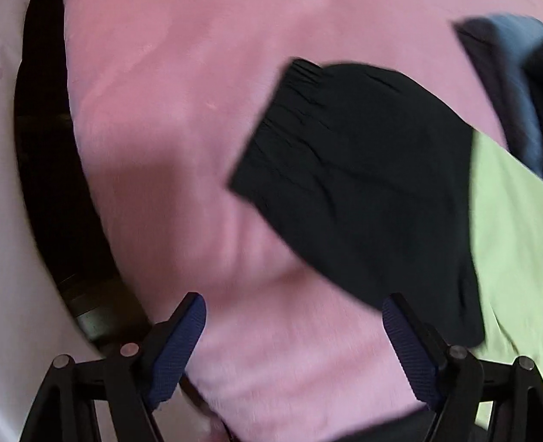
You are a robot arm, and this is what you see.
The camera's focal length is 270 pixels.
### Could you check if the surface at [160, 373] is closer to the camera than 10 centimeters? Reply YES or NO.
YES

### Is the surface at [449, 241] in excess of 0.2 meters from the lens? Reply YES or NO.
NO

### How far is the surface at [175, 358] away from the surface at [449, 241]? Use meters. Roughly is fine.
Roughly 0.17 meters

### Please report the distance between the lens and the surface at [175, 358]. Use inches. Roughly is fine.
Roughly 3 inches

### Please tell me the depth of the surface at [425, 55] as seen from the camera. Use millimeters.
Roughly 159 millimeters

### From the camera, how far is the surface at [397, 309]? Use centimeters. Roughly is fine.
Roughly 9 centimeters

